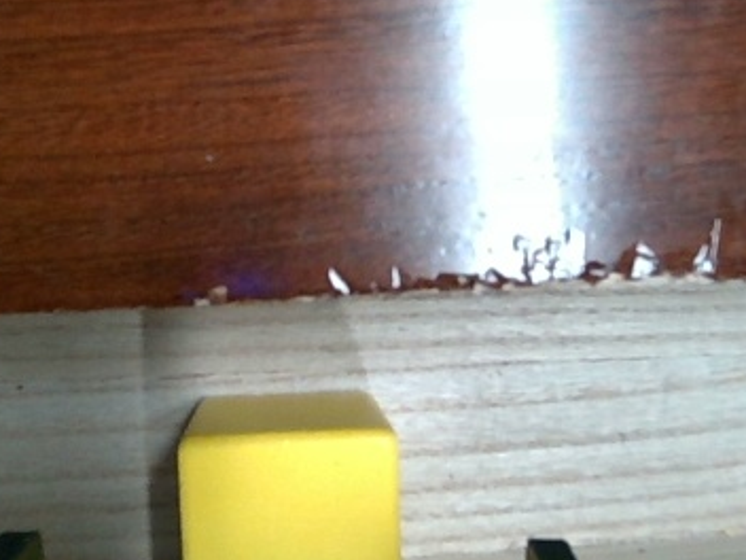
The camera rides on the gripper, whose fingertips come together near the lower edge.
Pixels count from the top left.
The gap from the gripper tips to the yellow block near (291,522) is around 20 millimeters.
